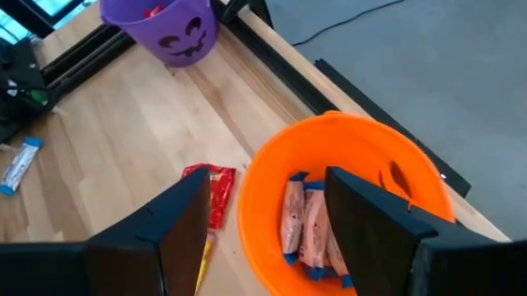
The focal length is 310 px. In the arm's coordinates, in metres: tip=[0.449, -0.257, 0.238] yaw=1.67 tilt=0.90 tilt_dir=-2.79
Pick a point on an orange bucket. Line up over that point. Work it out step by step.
Orange bucket: at (365, 151)
Going straight down, the gripper lands at: (320, 249)
Gap right in the picture ≈ 0.051 m
Gap up in the picture ≈ 0.074 m
Picture right, in the arm's axes = (cos(yaw), sin(yaw)) = (cos(1.67), sin(1.67)) = (-0.099, 0.995)
Picture up, in the arm's axes = (-sin(yaw), cos(yaw)) = (-0.995, -0.099)
Move = gap right · picture right + gap up · picture up = 0.051 · (-0.099, 0.995) + 0.074 · (-0.995, -0.099) = (-0.079, 0.043) m
New position = tip + move = (0.449, -0.257) + (-0.079, 0.043) = (0.370, -0.214) m
Distance to move = √((-0.079)² + 0.043²) = 0.090 m
Already lined up (within 0.02 m)? 0.090 ≥ 0.02, so no
